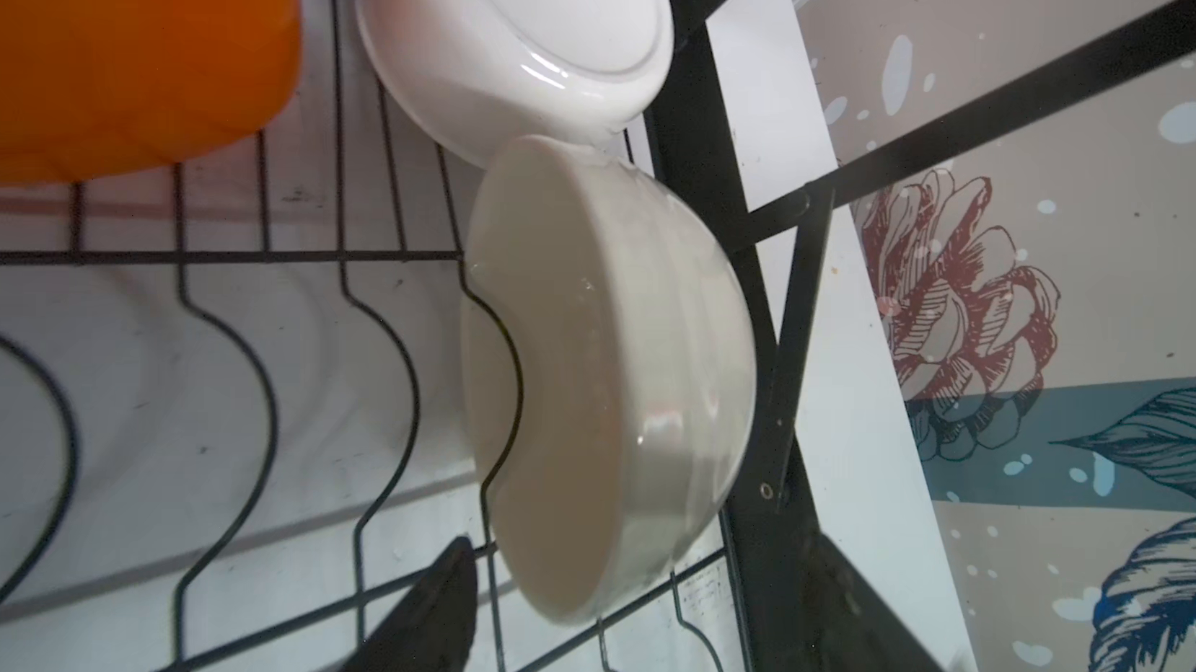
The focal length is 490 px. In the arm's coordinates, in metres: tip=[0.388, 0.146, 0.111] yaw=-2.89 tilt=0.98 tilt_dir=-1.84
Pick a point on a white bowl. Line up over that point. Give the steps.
White bowl: at (508, 6)
Going straight down, the gripper lands at: (465, 516)
Gap right in the image ≈ -0.027 m, after correcting for the viewing angle (in raw pixels, the point is right of the landing spot)
Gap up in the image ≈ 0.137 m
Image right, in the arm's axes = (cos(yaw), sin(yaw)) = (cos(-2.89), sin(-2.89)) = (-0.969, -0.249)
Image up, in the arm's axes = (-sin(yaw), cos(yaw)) = (0.249, -0.969)
Move = gap right × image right + gap up × image up = -0.027 × (-0.969, -0.249) + 0.137 × (0.249, -0.969) = (0.060, -0.126) m
New position = tip + move = (0.388, 0.146) + (0.060, -0.126) = (0.448, 0.020) m
Distance to move = √(0.060² + (-0.126)²) = 0.140 m
Already lined up (within 0.02 m)? 0.140 ≥ 0.02, so no
